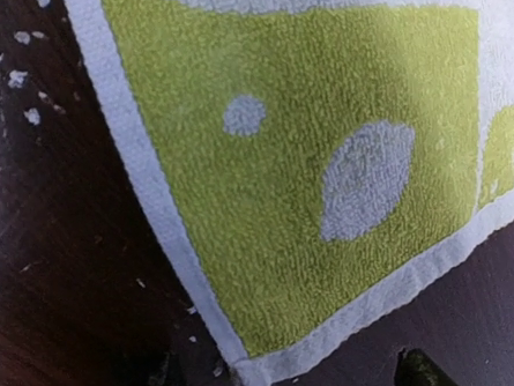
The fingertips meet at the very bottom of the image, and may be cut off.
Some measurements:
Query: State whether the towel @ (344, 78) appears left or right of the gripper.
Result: right
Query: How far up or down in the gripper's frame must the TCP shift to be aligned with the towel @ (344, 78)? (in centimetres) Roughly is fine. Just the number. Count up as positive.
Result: 7
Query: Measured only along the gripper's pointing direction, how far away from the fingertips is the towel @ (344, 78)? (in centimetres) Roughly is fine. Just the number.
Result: 4
